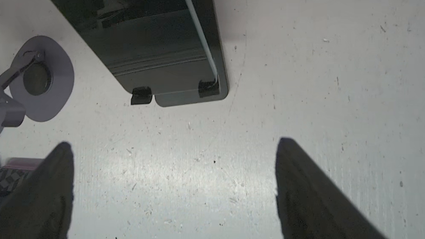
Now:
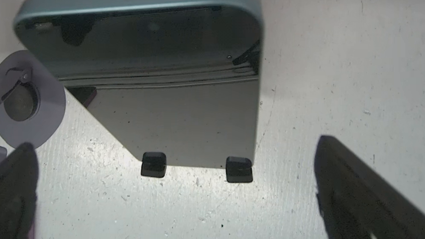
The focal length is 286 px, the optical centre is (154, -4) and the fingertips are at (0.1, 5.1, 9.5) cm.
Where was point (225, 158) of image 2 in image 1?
[197, 82]
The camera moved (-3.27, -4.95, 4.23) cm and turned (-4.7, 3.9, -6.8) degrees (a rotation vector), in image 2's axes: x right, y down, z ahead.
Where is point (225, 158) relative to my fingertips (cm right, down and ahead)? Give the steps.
Same point in image 1: (197, 82)
Lens distortion: small
Without the rotation = (197, 82) rotated by (4.7, -3.9, 6.8) degrees = (168, 60)
Disparity in y = 60 − 158 = -98 px
Pixels from centre = 60 − (-4) = 64 px
Depth = (focal length × move down − pixels from centre × move ahead) / disparity = (286 × (-4.95) − 64 × 4.23) / (-98) = (-1415.7 − 270.72) / (-98) = -1686.42 / (-98) = 17.2 cm
Right of the camera ≈ 4.2 cm
Down from the camera ≈ 9.1 cm
Offset = (right, down, depth) − fingertips = (4.2, 9.1, 17.2) − (0.1, 5.1, 9.5) = (4.1, 4.0, 7.7) cm
Would the fingertips close on that exact spot? no
